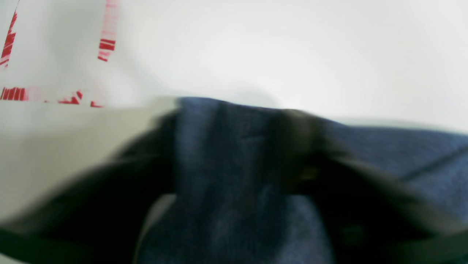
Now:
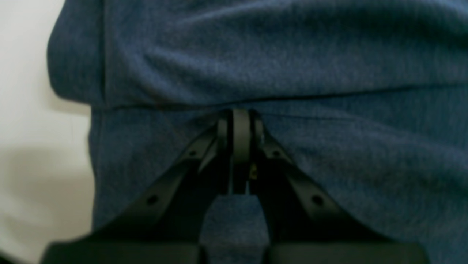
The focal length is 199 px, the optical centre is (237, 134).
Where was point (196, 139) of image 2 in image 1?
moved
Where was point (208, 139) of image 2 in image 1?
moved
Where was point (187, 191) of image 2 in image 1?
on the gripper
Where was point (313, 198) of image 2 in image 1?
on the gripper
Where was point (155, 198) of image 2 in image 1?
on the gripper
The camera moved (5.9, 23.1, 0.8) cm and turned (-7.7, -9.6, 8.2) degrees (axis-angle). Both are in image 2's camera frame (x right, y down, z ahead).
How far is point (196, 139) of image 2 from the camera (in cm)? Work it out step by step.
In image 1: it moved, so can't triangulate
Estimated depth ≈ 9.7 cm
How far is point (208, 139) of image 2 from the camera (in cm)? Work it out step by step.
In image 1: it moved, so can't triangulate
Estimated depth ≈ 9.6 cm
